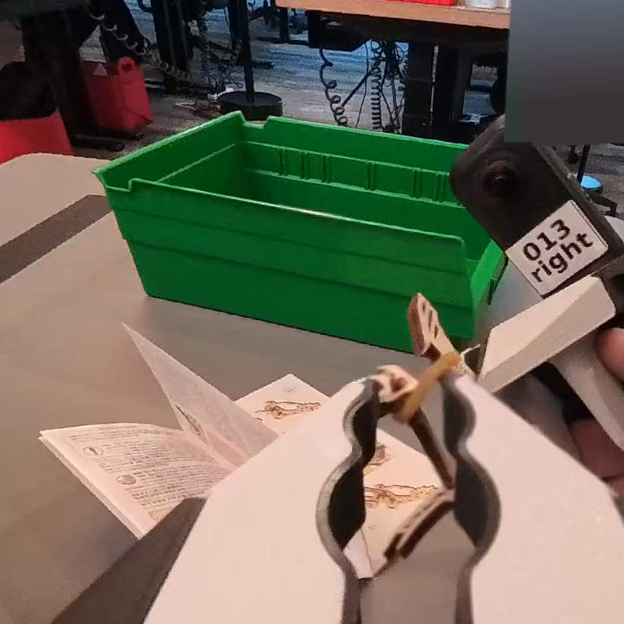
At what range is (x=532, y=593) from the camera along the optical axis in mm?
68

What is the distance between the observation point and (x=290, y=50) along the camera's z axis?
5.547 m

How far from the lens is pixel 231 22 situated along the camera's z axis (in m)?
4.863

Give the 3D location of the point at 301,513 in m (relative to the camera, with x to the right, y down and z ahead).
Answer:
(-0.001, 0.031, 0.088)

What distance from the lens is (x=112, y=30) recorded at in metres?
3.347

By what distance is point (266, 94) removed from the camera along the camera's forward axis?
13.386ft

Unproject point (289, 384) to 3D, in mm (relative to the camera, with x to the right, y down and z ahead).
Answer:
(-12, 57, 428)

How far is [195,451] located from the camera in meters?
0.359

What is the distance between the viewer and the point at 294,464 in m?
0.100

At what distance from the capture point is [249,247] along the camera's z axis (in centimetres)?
47.0

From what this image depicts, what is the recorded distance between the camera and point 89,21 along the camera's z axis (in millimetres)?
3555
